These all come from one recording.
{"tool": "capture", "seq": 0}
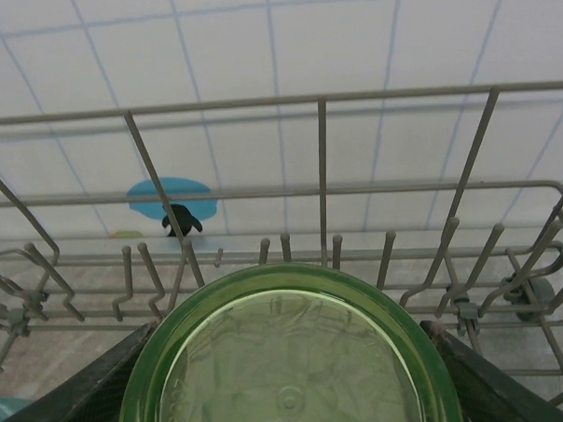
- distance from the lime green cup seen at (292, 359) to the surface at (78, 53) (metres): 0.268
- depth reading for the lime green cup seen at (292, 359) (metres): 0.083
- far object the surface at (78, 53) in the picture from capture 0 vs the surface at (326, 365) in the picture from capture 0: surface at (78, 53) in the picture from capture 0
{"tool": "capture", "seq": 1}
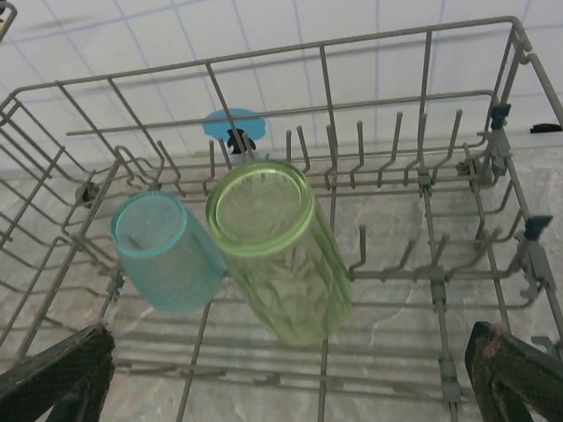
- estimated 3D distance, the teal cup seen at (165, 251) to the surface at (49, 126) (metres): 0.431
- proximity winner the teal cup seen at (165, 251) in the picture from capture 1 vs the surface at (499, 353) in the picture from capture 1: surface at (499, 353) in the picture from capture 1
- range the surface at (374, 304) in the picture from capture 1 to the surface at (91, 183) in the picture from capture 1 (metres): 0.387
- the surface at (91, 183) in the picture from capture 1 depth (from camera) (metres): 0.480
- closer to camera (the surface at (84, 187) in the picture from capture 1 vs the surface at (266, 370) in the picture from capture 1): surface at (266, 370) in the picture from capture 1
